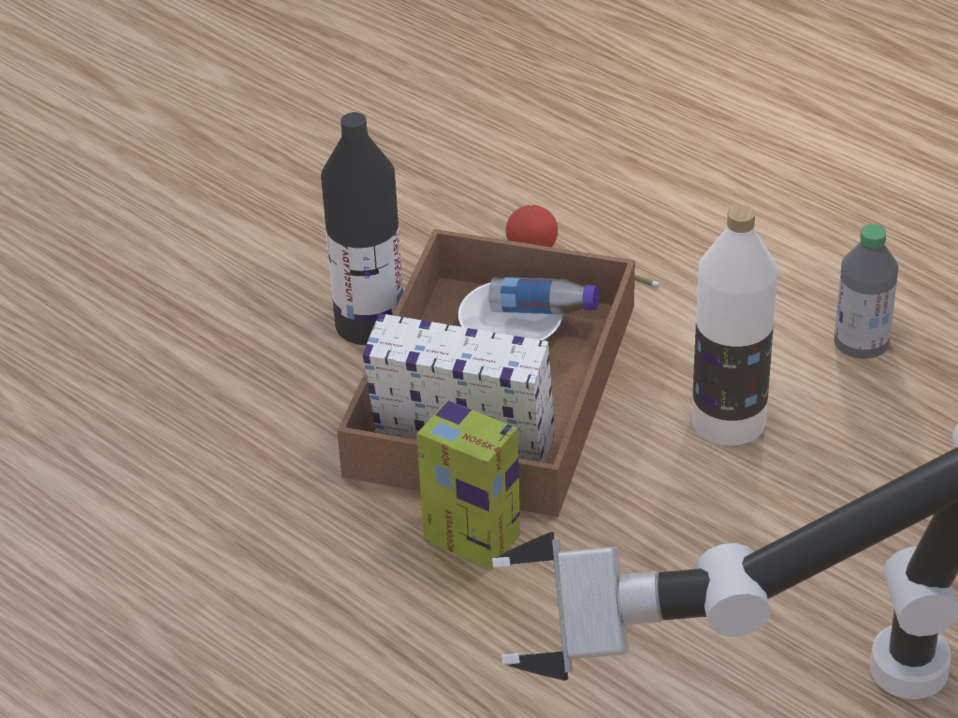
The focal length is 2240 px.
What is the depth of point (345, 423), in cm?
256.5
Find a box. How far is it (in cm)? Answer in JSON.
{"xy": [469, 483], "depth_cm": 241.9}
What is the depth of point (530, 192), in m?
3.001
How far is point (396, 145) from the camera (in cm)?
308.8
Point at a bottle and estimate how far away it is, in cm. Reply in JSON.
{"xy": [733, 334], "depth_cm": 251.2}
